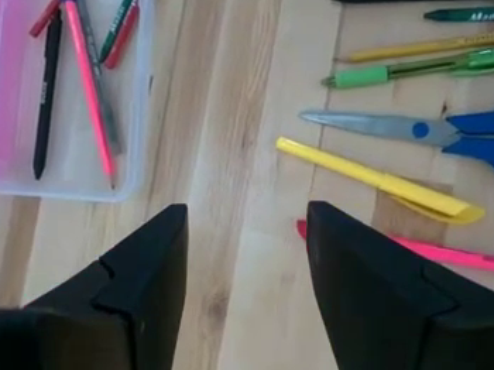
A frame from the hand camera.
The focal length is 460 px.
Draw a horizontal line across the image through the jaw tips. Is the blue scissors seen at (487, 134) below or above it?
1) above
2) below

1) above

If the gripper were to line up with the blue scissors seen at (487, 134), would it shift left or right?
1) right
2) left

1) right

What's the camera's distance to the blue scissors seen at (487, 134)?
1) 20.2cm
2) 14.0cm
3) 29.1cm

3) 29.1cm

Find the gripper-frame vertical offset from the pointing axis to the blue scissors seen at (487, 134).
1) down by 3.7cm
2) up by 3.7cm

1) down by 3.7cm

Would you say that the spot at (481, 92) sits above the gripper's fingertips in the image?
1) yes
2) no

1) yes

